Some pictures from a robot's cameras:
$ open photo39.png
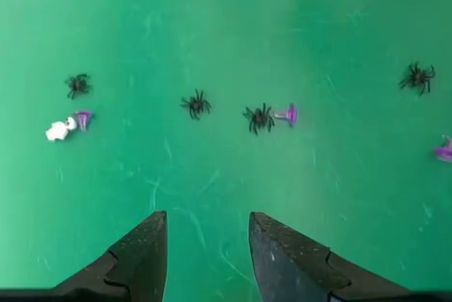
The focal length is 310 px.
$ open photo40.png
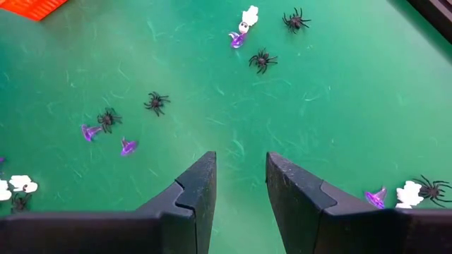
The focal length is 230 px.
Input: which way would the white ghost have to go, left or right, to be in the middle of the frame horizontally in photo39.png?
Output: right
